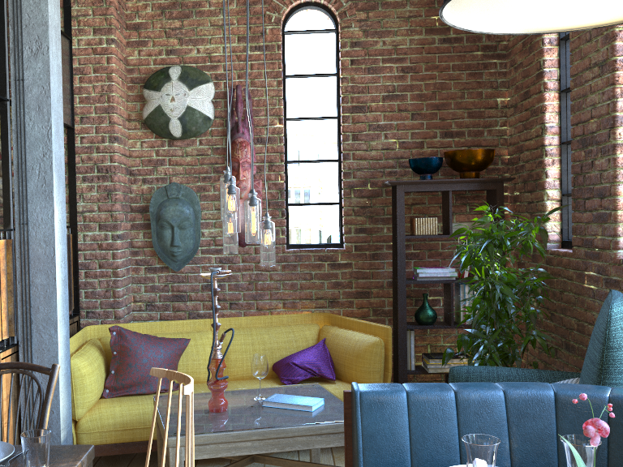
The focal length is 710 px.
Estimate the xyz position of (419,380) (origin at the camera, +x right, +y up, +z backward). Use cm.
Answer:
(76, -104, -517)

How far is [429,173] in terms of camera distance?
4.82 meters

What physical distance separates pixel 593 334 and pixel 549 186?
62.5 inches

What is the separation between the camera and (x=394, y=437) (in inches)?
101

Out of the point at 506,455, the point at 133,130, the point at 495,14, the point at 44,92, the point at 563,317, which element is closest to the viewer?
the point at 495,14

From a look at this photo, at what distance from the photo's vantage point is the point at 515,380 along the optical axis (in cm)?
358

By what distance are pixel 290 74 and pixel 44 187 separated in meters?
2.26

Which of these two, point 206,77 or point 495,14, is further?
point 206,77

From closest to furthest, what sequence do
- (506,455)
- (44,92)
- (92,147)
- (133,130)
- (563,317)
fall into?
(506,455), (44,92), (563,317), (92,147), (133,130)

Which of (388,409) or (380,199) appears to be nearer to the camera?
(388,409)

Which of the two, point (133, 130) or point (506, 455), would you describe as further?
point (133, 130)

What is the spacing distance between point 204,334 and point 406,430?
7.95 feet

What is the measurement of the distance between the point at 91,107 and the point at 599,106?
306 centimetres

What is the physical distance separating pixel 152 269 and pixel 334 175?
1483mm

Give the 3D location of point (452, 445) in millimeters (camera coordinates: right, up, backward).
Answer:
(488, -740, -2560)

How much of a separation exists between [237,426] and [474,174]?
2.50 metres

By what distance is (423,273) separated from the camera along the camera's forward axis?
4.85 metres

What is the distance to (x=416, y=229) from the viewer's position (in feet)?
15.8

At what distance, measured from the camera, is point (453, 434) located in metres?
2.57

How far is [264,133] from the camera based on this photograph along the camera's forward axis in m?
5.09

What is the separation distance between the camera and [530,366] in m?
4.79

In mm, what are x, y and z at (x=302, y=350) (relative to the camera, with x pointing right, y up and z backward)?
(-63, -774, -4738)

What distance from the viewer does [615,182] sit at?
358 centimetres
